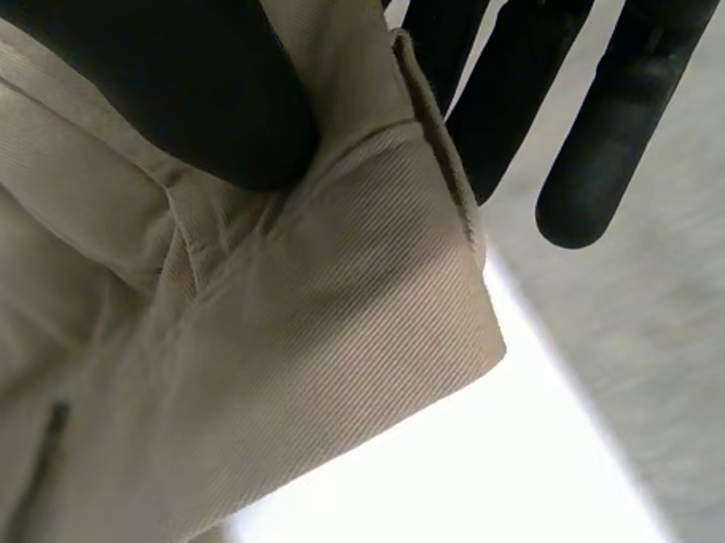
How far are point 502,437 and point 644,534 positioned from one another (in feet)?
0.73

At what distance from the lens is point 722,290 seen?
23.36 inches

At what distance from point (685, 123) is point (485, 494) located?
15.24 inches

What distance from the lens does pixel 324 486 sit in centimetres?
38.3

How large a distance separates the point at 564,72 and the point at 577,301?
0.798 feet

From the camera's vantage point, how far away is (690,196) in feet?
1.94

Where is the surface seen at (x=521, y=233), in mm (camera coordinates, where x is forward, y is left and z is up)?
(692, -177, 43)

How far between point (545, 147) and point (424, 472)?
0.37 metres

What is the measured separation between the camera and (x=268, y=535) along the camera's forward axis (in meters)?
0.34

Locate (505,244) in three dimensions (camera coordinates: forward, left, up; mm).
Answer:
(706, -162, 31)

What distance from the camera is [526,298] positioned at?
70.7 centimetres

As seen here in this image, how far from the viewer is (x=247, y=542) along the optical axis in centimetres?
33.4

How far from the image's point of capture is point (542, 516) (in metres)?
0.52

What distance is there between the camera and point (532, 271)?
0.69 meters

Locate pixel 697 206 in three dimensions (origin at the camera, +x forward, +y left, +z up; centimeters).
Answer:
(58.9, -32.1, 6.2)

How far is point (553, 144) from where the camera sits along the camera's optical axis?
65.0 cm
